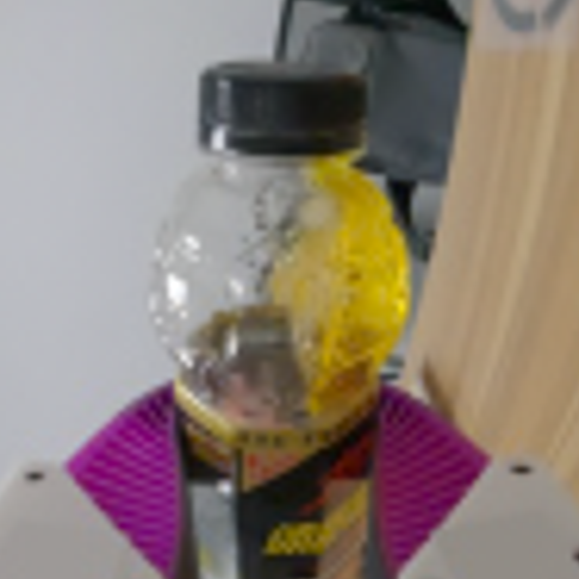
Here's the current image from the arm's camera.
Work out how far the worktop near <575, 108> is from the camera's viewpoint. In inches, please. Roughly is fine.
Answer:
About 13 in.
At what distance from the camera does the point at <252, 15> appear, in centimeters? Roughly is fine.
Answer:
It's 144 cm away.
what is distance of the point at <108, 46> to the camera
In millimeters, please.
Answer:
Close to 1445 mm.
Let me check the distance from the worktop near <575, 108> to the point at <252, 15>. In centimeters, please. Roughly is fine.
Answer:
approx 134 cm
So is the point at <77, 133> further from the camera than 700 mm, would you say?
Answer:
Yes
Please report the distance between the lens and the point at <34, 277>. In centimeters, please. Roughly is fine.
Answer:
I'd say 173 cm.
